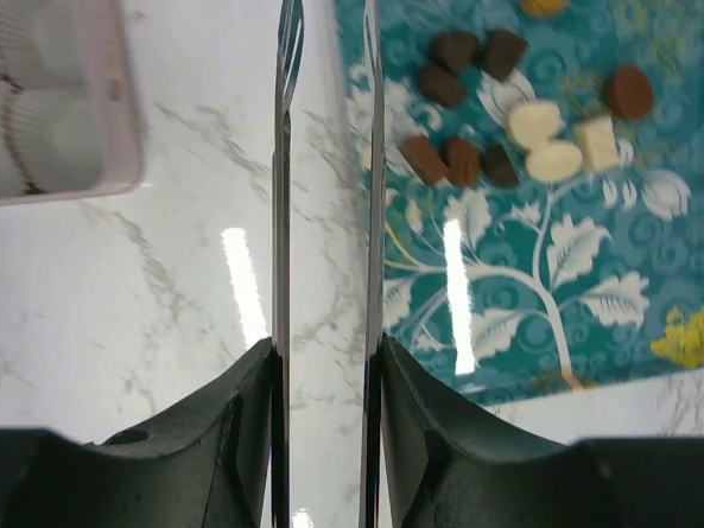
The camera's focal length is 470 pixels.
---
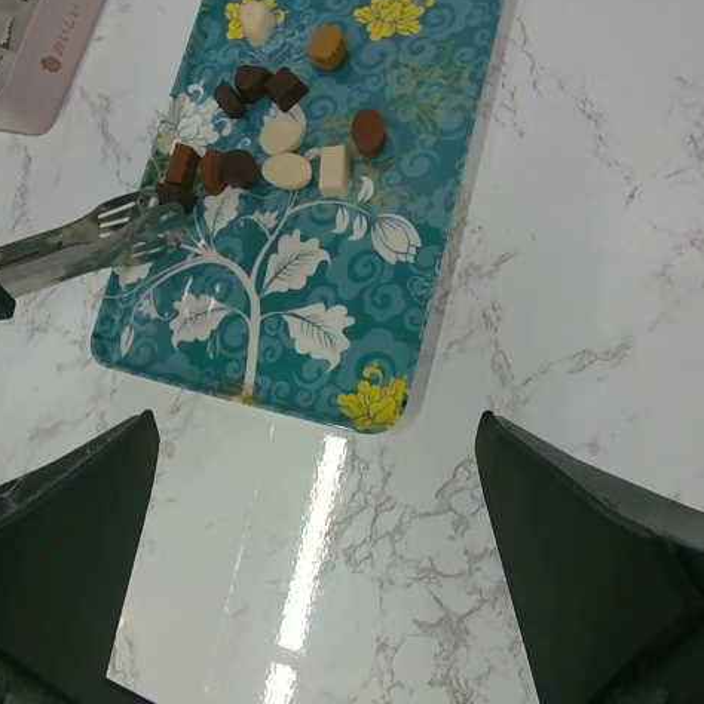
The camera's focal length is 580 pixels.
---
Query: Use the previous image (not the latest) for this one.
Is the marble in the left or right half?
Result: Left
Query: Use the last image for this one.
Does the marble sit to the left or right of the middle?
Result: Right
